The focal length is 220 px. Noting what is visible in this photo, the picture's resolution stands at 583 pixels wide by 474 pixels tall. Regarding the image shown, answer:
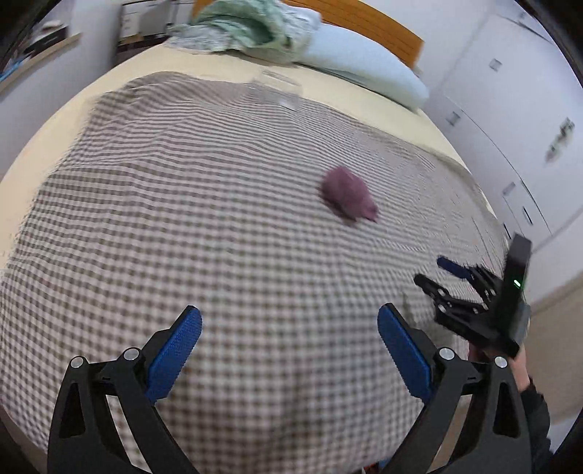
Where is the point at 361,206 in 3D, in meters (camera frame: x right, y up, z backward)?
(0.099, 0.054, -0.294)

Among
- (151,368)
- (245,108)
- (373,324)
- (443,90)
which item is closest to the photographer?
(151,368)

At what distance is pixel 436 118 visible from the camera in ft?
4.910

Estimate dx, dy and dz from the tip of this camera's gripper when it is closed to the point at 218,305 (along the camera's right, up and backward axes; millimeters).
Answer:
(-64, -18, -60)

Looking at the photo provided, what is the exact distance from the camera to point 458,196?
23.14 inches

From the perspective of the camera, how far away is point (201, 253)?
0.688 ft

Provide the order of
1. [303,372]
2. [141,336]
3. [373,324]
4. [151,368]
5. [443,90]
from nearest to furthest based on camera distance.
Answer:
[151,368] → [141,336] → [303,372] → [373,324] → [443,90]

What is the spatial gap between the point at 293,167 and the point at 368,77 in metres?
0.979

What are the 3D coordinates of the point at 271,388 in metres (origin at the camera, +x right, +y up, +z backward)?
(-0.015, -0.123, -0.166)

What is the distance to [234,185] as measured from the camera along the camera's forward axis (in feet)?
0.885

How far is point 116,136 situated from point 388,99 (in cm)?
127.4

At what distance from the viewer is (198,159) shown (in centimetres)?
27.2

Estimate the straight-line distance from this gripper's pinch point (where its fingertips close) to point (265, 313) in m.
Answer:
0.079

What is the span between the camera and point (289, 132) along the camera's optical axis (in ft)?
1.284

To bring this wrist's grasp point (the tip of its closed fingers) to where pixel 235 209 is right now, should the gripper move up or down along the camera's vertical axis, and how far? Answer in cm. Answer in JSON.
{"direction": "up", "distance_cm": 7.7}

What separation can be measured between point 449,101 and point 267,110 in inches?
78.97

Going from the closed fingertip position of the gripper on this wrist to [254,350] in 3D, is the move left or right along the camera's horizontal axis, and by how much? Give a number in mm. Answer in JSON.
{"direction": "left", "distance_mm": 30}

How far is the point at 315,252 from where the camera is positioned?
259 millimetres

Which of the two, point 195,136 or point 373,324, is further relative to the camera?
point 195,136

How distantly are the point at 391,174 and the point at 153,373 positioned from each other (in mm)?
534

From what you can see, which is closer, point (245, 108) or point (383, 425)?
point (383, 425)

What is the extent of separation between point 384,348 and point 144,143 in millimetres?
416

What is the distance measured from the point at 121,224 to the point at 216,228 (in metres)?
0.109

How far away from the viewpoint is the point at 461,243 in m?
0.440

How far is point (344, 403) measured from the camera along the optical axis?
0.576 feet

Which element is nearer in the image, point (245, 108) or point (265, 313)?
point (265, 313)

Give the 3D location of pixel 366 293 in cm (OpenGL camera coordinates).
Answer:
(9.2, -5.7, -25.4)
